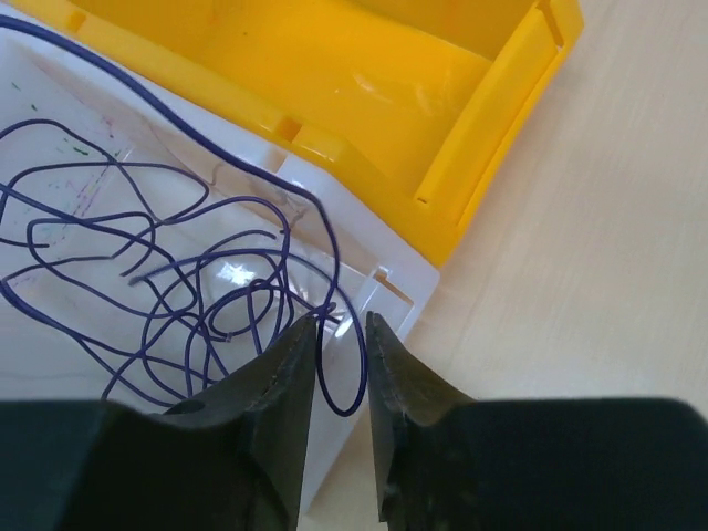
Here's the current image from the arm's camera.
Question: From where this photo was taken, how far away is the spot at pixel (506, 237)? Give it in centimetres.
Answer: Maybe 19.2 cm.

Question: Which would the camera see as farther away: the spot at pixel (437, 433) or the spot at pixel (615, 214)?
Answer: Farther: the spot at pixel (615, 214)

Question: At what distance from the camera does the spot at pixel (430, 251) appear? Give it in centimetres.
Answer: 17.0 cm from the camera.

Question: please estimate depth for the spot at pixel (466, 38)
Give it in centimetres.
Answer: The spot at pixel (466, 38) sits about 21.3 cm away.

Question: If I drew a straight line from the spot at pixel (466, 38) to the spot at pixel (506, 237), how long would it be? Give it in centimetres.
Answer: Looks like 10.2 cm.

